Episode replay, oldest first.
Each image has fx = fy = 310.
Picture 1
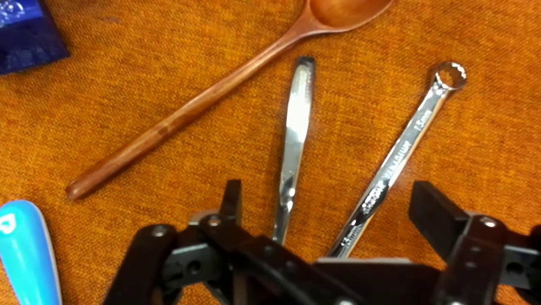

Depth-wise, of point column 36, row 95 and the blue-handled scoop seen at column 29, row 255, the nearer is the blue-handled scoop seen at column 29, row 255.
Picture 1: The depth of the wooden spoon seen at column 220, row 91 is 7 in.
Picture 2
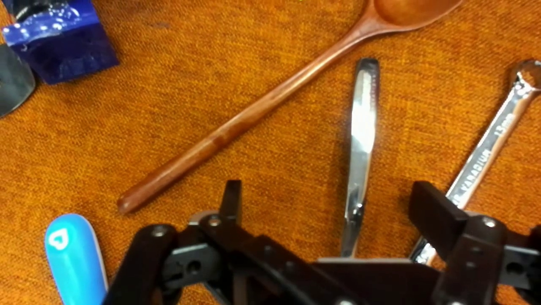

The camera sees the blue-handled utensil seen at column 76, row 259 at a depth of 6 in.
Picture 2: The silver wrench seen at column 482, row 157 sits 6 in from the camera.
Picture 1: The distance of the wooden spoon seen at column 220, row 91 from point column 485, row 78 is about 6 in.
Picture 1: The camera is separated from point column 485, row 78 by 7 in.
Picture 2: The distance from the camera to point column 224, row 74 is 7 in.
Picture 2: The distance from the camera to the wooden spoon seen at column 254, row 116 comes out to 6 in.
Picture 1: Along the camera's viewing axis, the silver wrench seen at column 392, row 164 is 7 in out.
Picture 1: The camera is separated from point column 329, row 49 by 7 in.
